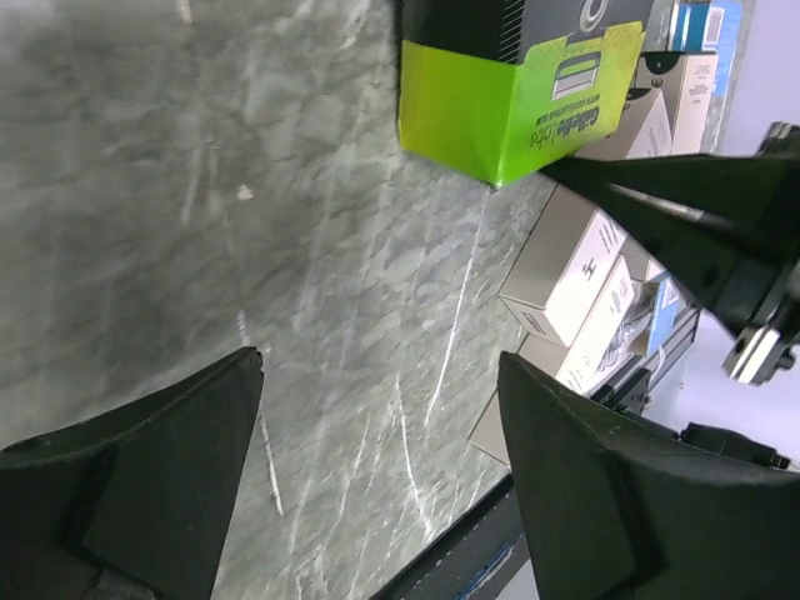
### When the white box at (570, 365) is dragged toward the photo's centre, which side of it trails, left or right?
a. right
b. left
a. right

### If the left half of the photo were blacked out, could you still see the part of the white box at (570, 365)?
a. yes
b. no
a. yes

